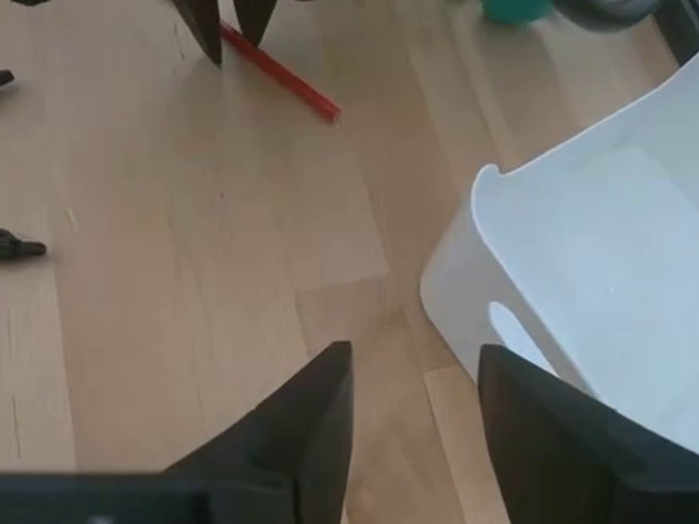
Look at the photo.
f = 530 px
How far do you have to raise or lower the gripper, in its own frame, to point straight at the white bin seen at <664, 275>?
The up/down offset of the white bin seen at <664, 275> from the tool axis, in the tool frame, is 0.04 metres down.
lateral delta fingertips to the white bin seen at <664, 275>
0.15 metres to the right to line up with the white bin seen at <664, 275>.
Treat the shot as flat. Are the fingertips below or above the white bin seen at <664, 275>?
The fingertips appear below the white bin seen at <664, 275> in the shot.
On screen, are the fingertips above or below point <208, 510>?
In the image, the fingertips are above point <208, 510>.
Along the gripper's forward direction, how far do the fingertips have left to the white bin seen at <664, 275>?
Around 0.17 metres forward.
